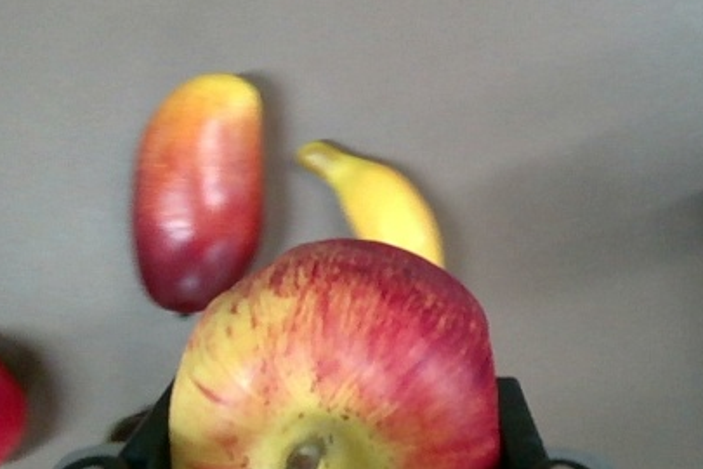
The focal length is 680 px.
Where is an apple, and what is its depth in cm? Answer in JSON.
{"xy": [337, 449], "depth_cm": 12.0}
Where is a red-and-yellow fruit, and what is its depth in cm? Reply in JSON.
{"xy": [198, 165], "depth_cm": 31.7}
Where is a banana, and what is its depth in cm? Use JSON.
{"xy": [387, 211], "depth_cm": 33.3}
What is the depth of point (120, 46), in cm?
37.0
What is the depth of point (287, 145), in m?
0.37
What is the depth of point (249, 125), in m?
0.33
